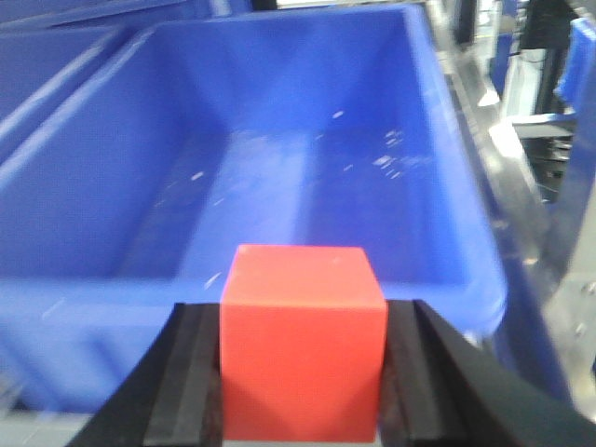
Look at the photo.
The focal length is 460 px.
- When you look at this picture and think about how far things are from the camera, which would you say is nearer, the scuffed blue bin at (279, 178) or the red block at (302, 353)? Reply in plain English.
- Depth-wise, of the scuffed blue bin at (279, 178) and the red block at (302, 353), the nearer is the red block.
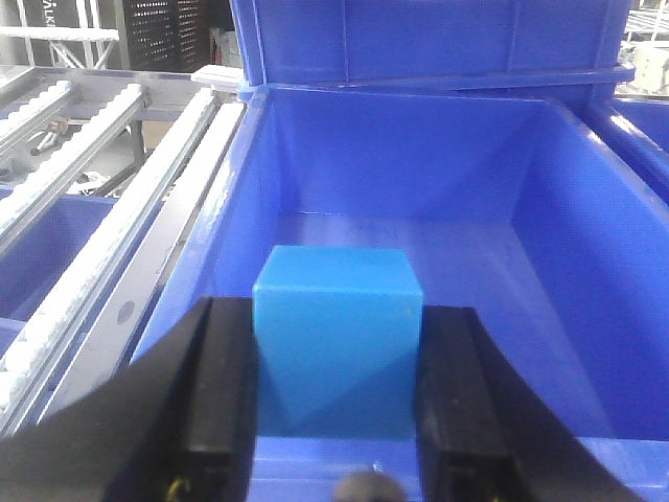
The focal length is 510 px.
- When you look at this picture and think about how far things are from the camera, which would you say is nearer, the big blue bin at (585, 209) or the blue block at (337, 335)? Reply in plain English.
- Depth-wise, of the big blue bin at (585, 209) and the blue block at (337, 335), the nearer is the blue block.
